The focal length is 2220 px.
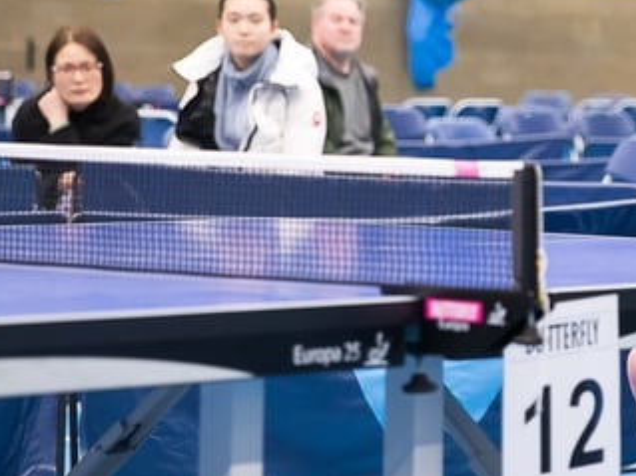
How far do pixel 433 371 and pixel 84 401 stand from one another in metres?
2.95

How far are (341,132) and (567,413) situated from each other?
500 centimetres

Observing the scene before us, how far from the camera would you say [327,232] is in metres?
3.71

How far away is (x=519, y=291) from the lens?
248cm

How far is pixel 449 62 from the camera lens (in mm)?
21241

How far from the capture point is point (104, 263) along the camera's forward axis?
3.20 m

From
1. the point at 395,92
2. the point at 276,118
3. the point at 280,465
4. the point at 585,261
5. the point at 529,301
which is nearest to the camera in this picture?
the point at 529,301

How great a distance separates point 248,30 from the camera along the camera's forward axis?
6.98 meters

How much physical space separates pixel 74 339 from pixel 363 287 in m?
0.60

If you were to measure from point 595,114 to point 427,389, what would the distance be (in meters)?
12.5

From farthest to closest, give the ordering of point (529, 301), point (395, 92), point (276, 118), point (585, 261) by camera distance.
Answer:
1. point (395, 92)
2. point (276, 118)
3. point (585, 261)
4. point (529, 301)

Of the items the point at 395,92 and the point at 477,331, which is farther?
the point at 395,92

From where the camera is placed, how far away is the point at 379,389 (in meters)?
6.04

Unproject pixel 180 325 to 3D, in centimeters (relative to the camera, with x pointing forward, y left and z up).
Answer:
(229, 14, -9)

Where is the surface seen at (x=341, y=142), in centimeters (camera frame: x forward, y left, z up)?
(765, -8, 33)

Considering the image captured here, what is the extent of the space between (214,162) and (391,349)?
1.94 ft

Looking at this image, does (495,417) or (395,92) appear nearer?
(495,417)

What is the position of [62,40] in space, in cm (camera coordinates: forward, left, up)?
(732, 84, 65)

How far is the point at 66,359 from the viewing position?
221cm

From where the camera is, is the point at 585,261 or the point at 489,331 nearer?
the point at 489,331

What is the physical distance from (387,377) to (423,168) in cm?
26

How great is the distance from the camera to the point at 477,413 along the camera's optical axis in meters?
6.14

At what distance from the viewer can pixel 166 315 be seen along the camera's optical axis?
229 centimetres
